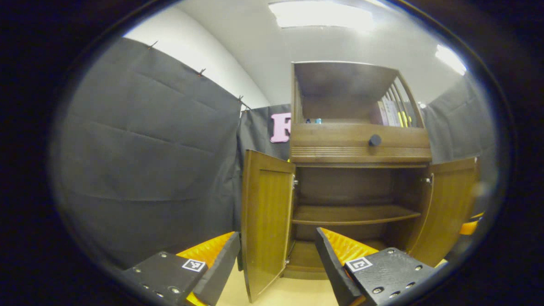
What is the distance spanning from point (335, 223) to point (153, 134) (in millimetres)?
1063

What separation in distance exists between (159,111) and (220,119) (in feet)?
2.05

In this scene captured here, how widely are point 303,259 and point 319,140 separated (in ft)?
1.90

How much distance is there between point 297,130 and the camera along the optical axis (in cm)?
51.4

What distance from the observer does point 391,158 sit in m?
0.38

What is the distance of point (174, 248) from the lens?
604mm

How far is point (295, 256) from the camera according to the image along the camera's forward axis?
0.51 m

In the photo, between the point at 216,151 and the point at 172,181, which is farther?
the point at 216,151

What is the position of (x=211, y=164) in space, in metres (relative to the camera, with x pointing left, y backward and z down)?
(0.488, -1.102, 0.103)

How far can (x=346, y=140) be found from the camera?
44.8 cm

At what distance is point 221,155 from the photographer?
48.81 inches

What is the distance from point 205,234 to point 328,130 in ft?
3.68

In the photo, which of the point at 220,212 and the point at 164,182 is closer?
the point at 164,182

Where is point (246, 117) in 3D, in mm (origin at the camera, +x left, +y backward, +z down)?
(278, -1543, -442)

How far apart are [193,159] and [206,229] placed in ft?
1.99

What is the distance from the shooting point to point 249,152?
24.9cm

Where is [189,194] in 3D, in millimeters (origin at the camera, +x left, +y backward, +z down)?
(571, -863, 315)

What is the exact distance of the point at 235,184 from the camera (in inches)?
50.33

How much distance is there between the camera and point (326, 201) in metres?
0.68

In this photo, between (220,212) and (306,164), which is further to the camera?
(220,212)

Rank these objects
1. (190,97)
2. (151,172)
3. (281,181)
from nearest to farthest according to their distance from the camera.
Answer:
(281,181)
(151,172)
(190,97)

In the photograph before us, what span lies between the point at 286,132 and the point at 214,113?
693mm

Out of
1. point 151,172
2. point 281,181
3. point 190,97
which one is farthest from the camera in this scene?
point 190,97
